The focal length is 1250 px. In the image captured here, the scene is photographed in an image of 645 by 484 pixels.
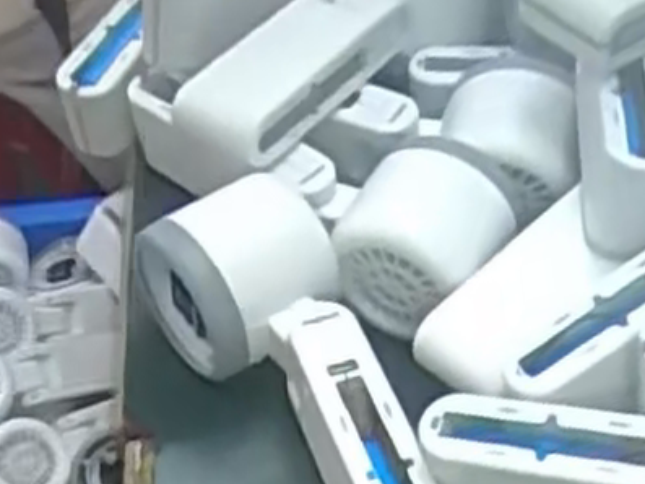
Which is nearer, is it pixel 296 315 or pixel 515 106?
pixel 296 315

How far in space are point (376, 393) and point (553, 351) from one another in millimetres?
57

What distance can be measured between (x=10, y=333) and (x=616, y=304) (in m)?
0.520

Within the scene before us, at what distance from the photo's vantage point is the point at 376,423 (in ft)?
1.296

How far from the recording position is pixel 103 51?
0.522m

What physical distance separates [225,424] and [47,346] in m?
0.443

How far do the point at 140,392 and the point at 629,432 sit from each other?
175 mm

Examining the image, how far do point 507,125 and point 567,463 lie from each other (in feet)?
0.501

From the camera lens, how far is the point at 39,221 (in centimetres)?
96.3

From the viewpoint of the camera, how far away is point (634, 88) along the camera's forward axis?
0.409 metres

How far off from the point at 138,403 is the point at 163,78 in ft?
0.413

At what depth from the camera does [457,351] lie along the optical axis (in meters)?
0.413

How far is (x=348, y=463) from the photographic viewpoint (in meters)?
0.367

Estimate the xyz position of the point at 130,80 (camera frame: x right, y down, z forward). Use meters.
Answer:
(-0.075, -0.063, 0.493)

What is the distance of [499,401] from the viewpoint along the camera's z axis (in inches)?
14.17

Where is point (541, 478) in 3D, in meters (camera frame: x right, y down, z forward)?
(0.061, 0.065, 0.346)

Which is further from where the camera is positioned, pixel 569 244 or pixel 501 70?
pixel 501 70

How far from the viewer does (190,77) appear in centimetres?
46.7

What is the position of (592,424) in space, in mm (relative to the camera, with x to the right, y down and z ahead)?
(76, 51, 351)

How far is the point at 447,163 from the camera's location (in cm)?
44.0
